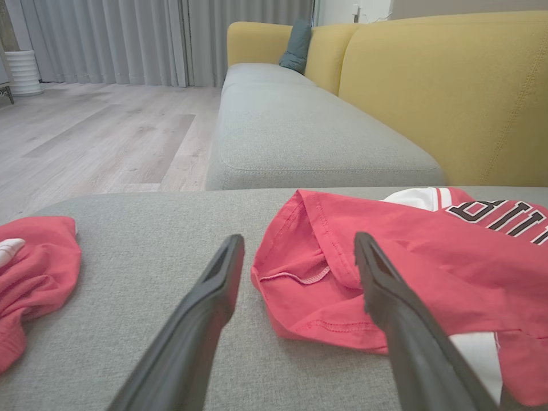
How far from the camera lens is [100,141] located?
1.645 meters

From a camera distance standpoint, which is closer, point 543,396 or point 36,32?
point 543,396

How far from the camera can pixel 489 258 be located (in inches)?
7.77

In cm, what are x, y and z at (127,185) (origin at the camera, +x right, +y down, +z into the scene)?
(-60.1, -8.2, 119.5)

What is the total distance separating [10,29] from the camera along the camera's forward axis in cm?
247.3

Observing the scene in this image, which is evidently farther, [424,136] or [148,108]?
[148,108]

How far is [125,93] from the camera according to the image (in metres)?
2.859

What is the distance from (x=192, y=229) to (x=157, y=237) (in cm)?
3.5

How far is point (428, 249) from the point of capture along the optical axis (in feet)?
0.716

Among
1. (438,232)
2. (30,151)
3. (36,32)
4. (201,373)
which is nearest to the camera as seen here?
(201,373)

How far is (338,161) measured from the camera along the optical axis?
604 mm

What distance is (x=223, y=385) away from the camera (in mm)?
169

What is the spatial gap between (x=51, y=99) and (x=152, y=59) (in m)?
1.173

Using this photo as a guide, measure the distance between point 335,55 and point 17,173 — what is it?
163.5 centimetres

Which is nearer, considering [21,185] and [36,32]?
[21,185]

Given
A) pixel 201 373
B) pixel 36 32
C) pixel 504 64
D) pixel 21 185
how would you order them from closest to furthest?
pixel 201 373, pixel 504 64, pixel 21 185, pixel 36 32

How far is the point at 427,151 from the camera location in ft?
2.488

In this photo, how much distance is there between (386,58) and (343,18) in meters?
1.576

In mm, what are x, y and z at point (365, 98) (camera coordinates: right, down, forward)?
(389, -458, 1177)

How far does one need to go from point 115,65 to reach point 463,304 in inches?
155.54

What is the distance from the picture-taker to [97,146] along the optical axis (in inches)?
61.61

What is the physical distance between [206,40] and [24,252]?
3591 mm

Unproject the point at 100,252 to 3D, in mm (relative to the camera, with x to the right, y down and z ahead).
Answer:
(-169, 46, 281)
